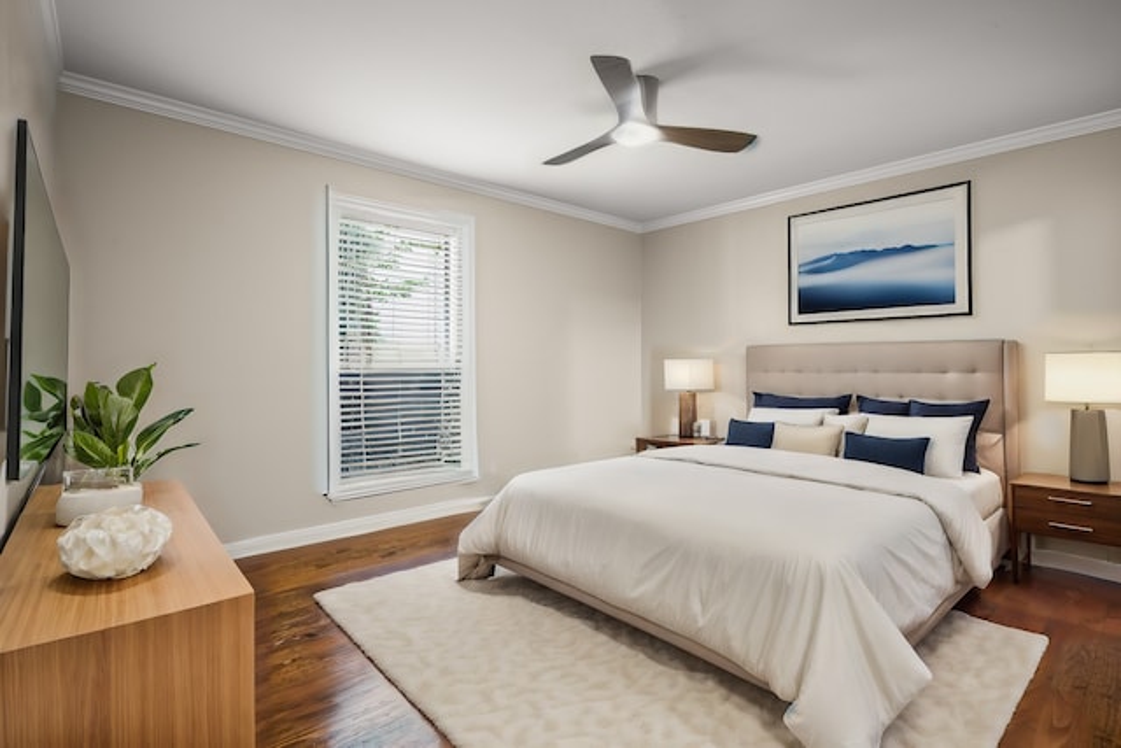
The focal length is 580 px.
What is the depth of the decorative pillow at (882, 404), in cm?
389.5
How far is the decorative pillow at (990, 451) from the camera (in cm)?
358.2
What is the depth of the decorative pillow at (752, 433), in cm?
402.3
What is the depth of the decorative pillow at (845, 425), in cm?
378.0
